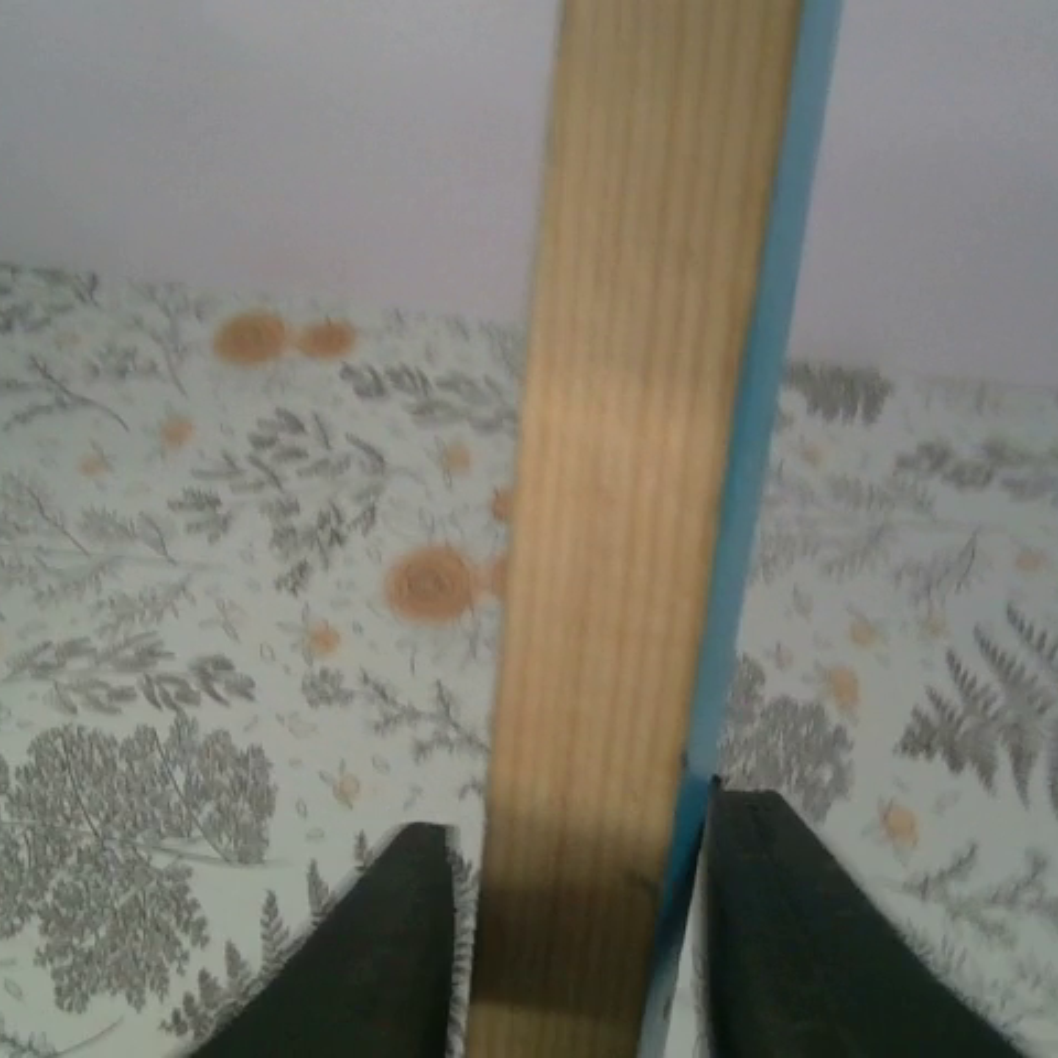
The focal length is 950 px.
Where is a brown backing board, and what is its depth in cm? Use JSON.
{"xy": [668, 111], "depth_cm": 6.0}
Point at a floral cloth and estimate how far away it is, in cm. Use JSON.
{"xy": [181, 706], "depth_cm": 38.3}
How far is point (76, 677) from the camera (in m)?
0.39
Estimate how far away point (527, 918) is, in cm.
7.9
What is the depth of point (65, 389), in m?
0.47
